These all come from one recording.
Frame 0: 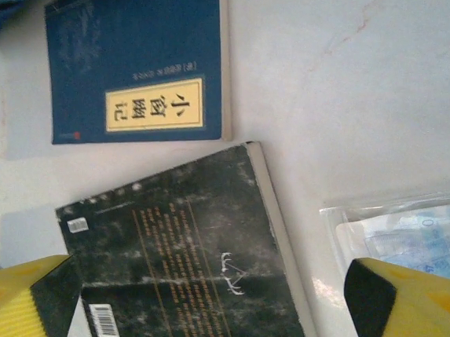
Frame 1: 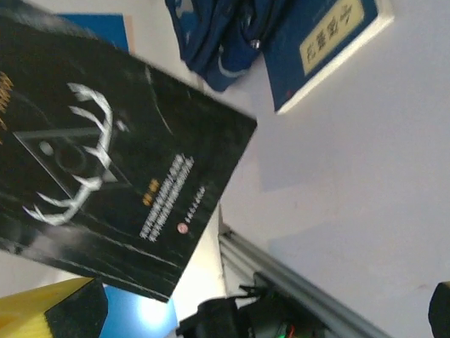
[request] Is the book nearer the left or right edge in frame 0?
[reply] left
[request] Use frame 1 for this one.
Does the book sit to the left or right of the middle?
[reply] right
